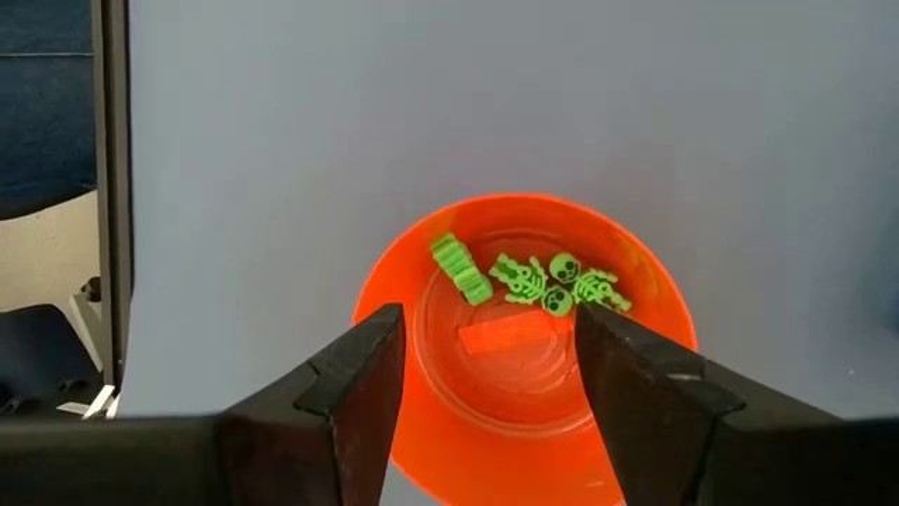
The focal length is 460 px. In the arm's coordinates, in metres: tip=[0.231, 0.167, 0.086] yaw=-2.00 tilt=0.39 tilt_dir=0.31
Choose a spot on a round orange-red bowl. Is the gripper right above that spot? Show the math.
Round orange-red bowl: at (527, 350)
Where the gripper would land: (524, 283)
Gap right in the picture ≈ 0.000 m
Gap up in the picture ≈ -0.031 m
Picture right, in the arm's axes = (cos(yaw), sin(yaw)) = (cos(-2.00), sin(-2.00)) = (-0.416, -0.909)
Picture up, in the arm's axes = (-sin(yaw), cos(yaw)) = (0.909, -0.416)
Move = gap right · picture right + gap up · picture up = 0.000 · (-0.416, -0.909) + (-0.031) · (0.909, -0.416) = (-0.028, 0.013) m
Target = tip + move = (0.231, 0.167) + (-0.028, 0.013) = (0.203, 0.180) m
Length of the move = √((-0.028)² + 0.013²) = 0.031 m
Lined up (within 0.02 m)? 0.031 ≥ 0.02, so no
